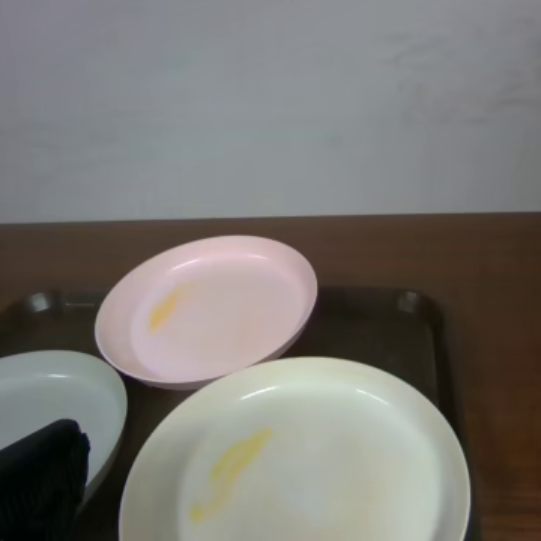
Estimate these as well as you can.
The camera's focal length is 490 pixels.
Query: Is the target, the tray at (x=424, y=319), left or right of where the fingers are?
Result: Right, judging by the image.
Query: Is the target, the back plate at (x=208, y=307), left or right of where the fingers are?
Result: Left, judging by the image.
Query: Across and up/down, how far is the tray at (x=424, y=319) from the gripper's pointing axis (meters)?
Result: Move the gripper 0.091 meters right and 0.141 meters down.
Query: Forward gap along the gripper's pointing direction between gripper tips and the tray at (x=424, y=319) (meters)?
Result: 0.290 meters forward.
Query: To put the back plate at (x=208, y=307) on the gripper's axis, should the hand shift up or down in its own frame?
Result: Shift down.
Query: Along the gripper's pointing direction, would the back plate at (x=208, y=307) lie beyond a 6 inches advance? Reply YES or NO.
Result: YES
